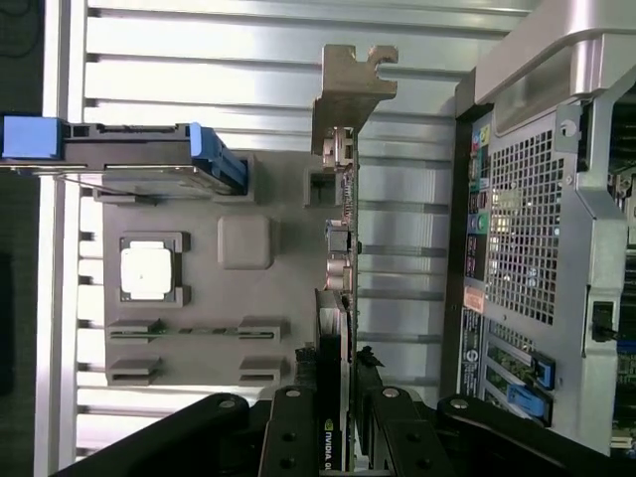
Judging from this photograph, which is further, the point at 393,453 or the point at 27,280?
the point at 27,280

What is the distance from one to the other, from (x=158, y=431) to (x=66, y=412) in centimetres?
35.4

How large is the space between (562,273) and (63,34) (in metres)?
0.439

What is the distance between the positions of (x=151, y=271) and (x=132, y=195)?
0.067 m

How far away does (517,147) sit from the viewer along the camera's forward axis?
26.3cm

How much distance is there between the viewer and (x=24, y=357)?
123.0 centimetres

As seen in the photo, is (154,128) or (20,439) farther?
(20,439)

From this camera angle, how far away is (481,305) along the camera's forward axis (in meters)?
0.302

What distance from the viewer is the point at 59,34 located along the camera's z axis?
1.144ft

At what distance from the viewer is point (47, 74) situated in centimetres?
34.8

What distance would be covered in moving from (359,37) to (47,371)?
0.415 meters

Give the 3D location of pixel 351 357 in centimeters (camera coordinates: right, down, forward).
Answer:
(1.2, 4.0, 13.6)

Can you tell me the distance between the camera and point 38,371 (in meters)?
0.354

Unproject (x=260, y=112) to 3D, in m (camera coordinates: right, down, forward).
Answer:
(-0.050, -0.116, 0.349)

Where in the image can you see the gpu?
(343, 229)

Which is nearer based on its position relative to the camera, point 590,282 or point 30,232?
point 590,282

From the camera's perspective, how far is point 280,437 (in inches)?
3.31

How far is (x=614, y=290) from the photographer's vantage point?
0.610 feet
